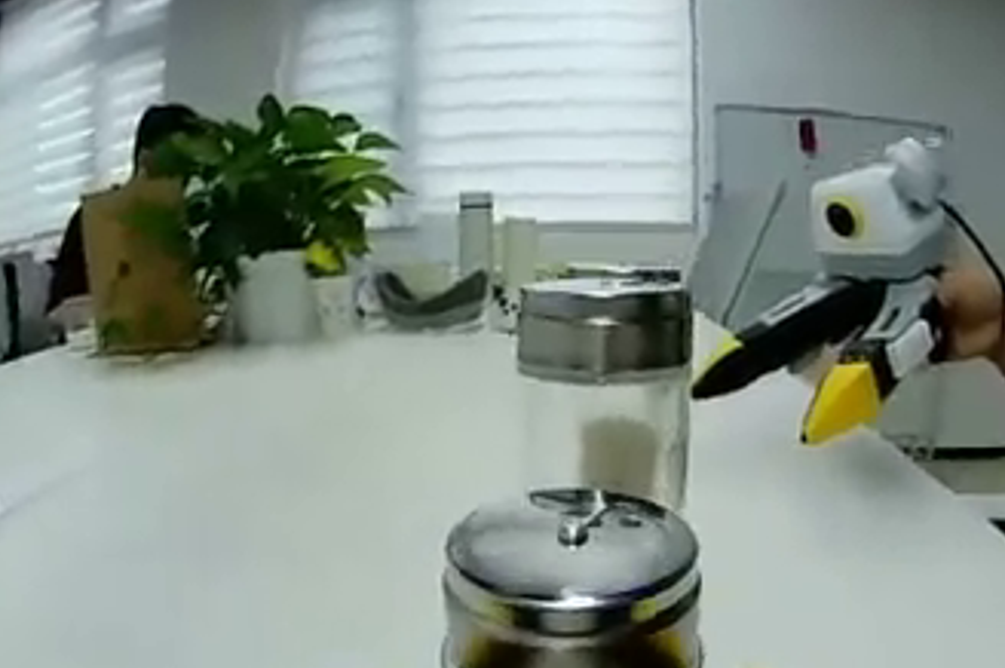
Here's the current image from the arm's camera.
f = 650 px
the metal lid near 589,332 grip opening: 3.0 cm
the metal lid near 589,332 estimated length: 5.1 cm
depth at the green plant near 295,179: 77.8 cm
